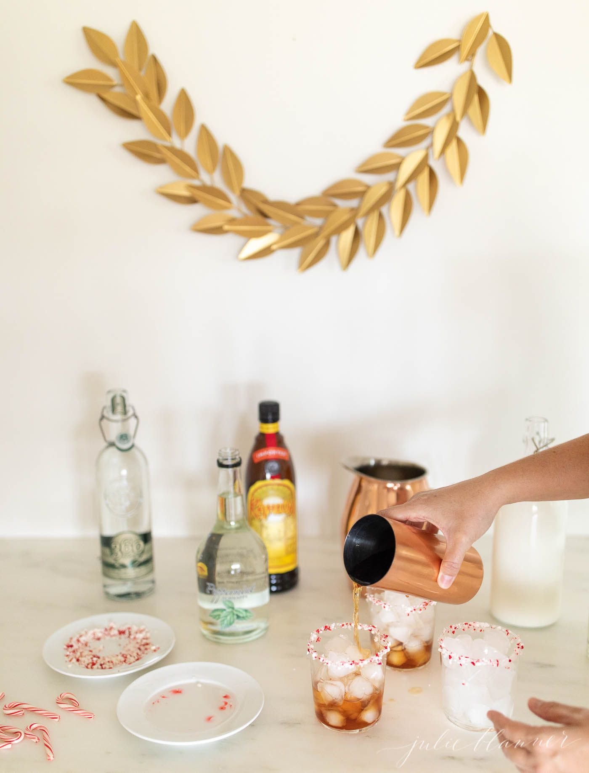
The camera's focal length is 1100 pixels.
To pick up the glass bottle of milk at column 529, row 552, how wide is it across? Don't use digits.
nine centimetres
Measure longest side of the glass bottle of milk at column 529, row 552. Don't use digits.
twenty-seven centimetres
What's the distance from my viewpoint to the clear glass vodka bottle at column 123, row 503? Don't use digits.
one hundred fifty-seven centimetres
Looking at this photo, what's the depth of the gold leaf wall decor at column 313, row 209? Don't use digits.
one hundred sixty-three centimetres
Do you know how wide the clear glass vodka bottle at column 123, row 503 is? Don't use digits.
seven centimetres
What's the actual width across the glass tumbler with ice at column 347, row 675? Don't use digits.
eight centimetres
Checking: how far is the glass bottle of milk at column 529, row 552 from my camera right now? Don't use digits.
one hundred forty-two centimetres
